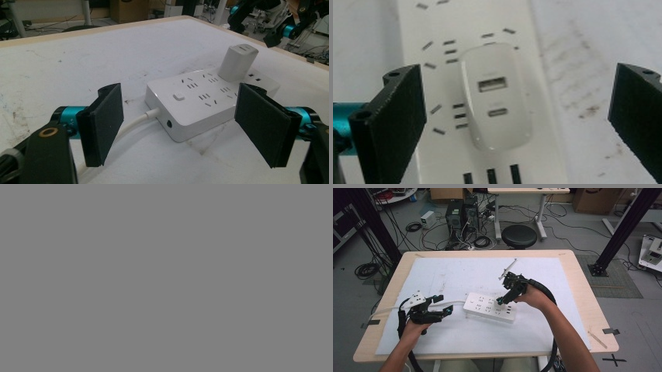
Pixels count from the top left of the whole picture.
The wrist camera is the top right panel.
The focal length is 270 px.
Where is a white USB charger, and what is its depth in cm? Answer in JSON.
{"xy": [496, 101], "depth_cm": 16.6}
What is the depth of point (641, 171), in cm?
18.5
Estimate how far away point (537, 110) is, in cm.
16.5
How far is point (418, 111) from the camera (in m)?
0.104
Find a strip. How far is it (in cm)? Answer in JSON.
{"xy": [481, 22], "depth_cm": 17.6}
